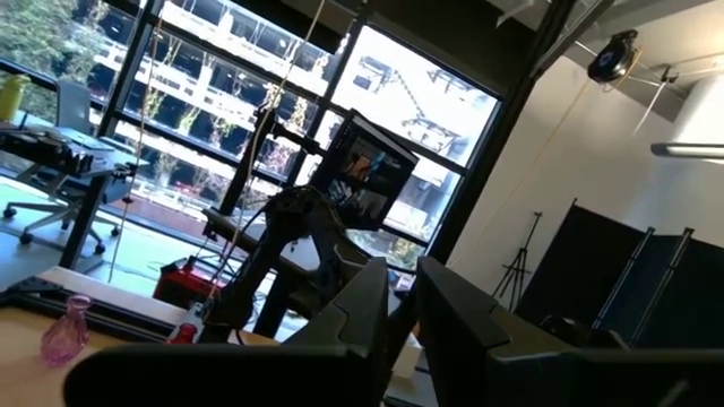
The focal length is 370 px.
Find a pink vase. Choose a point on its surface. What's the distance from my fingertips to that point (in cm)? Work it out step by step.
Where the fingertips would meet: pixel (399, 271), depth: about 11.0 cm
Pink vase: pixel (63, 343), depth: about 60.2 cm
Ahead = object depth - fingertip depth = 60.2 - 11.0 = 49.2 cm
Right of the fingertips: about -51.1 cm
Down from the fingertips: about 20.7 cm
Straight-line distance = sqrt(ahead^2 + right^2 + down^2) = sqrt(49.2^2 + (-51.1)^2 + 20.7^2) = 73.9 cm
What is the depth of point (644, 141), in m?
3.570
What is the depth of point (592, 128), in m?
3.479
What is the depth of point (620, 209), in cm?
367.3
